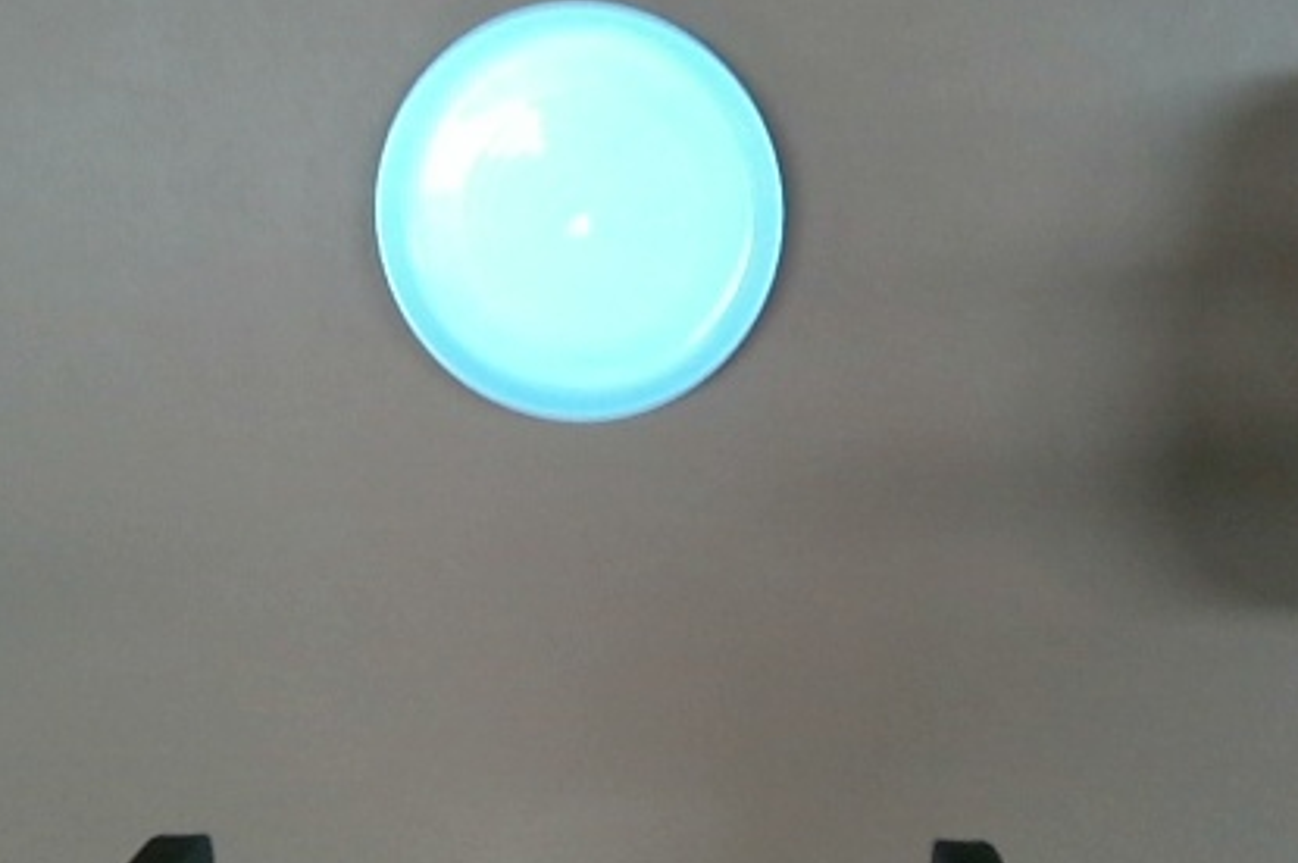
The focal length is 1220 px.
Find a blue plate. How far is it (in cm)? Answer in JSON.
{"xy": [580, 195], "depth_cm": 55.7}
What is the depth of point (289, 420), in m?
0.595
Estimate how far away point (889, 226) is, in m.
0.563
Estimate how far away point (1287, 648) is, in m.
0.599
